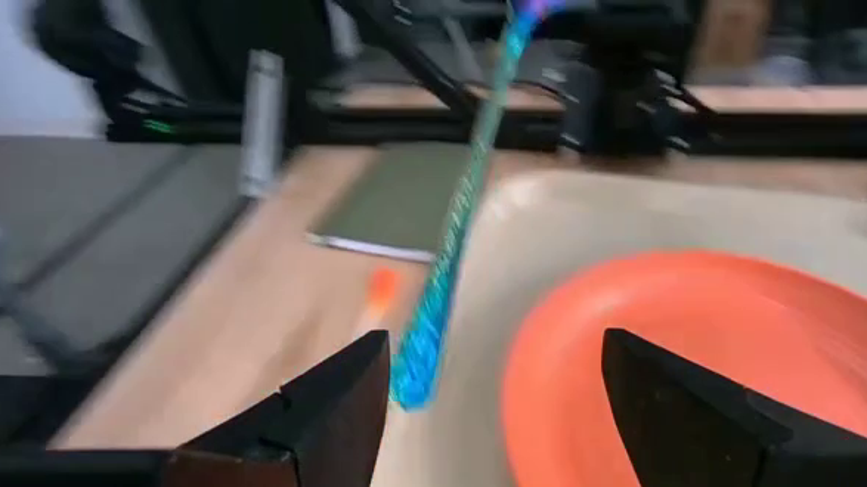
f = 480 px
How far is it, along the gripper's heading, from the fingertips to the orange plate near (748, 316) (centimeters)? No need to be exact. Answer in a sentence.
The orange plate near (748, 316) lies ahead of the gripper tips, along the gripper axis, by 17 centimeters.

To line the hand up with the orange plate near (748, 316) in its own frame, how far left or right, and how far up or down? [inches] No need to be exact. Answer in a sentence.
To center the orange plate near (748, 316) on the tool axis, the gripper moves 7 inches to the right and 3 inches down.

